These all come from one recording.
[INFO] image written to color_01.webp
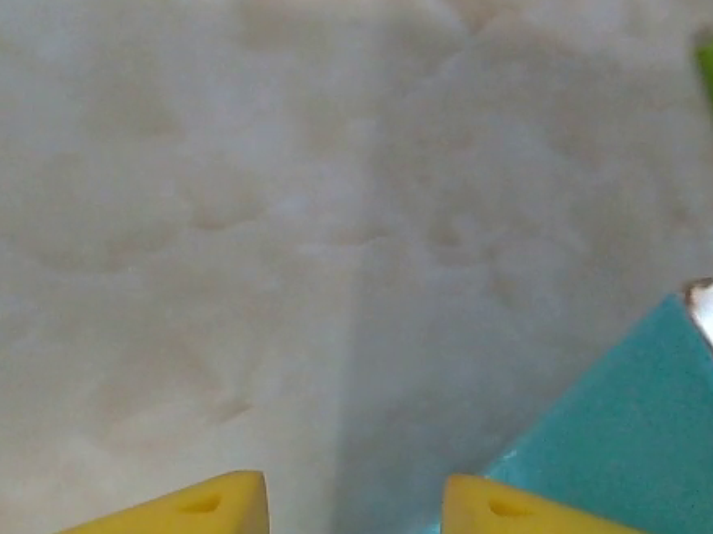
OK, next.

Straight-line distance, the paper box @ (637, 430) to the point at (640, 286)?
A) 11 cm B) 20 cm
B
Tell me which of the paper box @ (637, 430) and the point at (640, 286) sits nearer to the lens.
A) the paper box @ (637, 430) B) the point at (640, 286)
A
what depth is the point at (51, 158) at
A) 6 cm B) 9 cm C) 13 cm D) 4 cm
C
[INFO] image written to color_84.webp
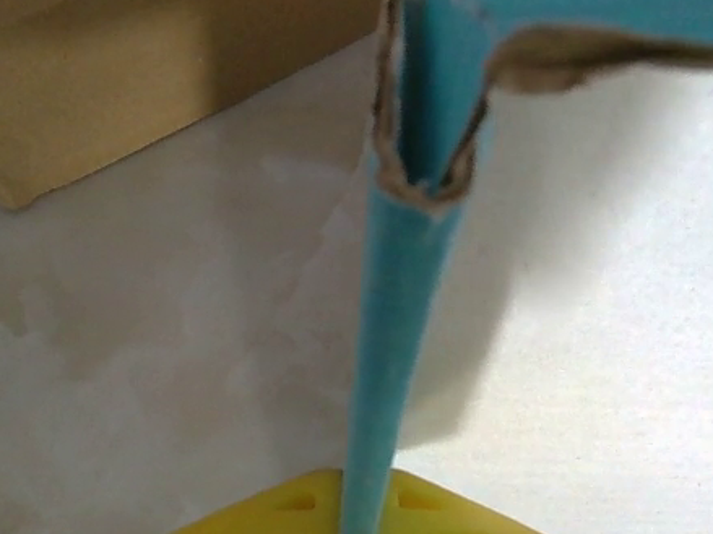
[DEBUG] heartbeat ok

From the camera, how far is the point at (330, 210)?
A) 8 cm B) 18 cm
B
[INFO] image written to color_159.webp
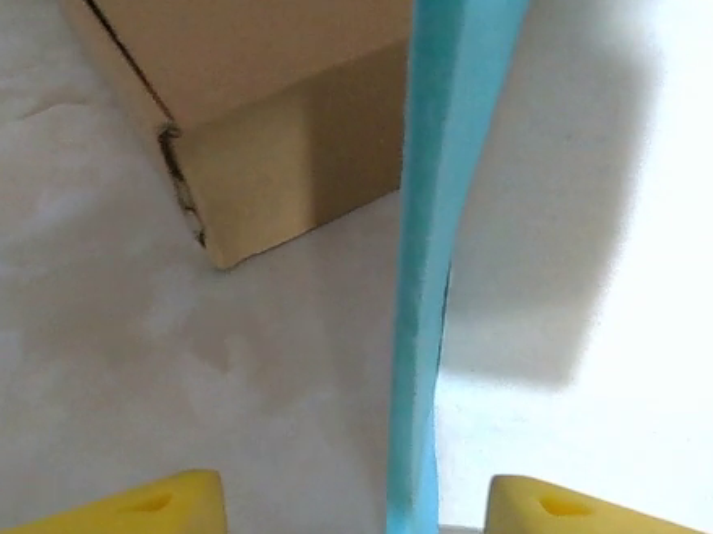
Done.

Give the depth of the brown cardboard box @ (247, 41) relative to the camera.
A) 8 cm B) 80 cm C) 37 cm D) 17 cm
D
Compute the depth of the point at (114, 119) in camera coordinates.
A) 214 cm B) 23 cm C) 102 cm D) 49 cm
B
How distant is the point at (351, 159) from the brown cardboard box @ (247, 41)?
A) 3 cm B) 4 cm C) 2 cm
B
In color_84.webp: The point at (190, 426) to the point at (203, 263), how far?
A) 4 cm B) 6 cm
A
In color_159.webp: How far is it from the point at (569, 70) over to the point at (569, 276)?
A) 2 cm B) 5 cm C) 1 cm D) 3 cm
D
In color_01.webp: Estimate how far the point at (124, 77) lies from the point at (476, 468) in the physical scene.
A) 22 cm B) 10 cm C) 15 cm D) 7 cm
C
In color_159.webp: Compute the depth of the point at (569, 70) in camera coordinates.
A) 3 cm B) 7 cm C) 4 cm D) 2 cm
B
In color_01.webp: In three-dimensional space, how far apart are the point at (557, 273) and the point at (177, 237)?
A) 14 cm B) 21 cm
A
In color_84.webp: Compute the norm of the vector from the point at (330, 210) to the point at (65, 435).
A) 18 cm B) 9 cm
B
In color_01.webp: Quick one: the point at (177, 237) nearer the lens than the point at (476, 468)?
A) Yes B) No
A
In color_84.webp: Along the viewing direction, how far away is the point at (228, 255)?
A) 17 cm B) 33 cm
A
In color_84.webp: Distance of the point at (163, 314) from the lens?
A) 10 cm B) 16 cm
B
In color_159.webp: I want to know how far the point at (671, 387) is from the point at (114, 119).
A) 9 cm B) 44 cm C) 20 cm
C
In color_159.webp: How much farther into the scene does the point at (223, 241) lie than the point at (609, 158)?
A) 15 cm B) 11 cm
B
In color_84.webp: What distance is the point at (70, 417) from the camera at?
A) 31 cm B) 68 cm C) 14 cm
C
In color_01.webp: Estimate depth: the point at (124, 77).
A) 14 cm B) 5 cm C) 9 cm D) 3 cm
A
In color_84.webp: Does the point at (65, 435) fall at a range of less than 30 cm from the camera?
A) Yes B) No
A
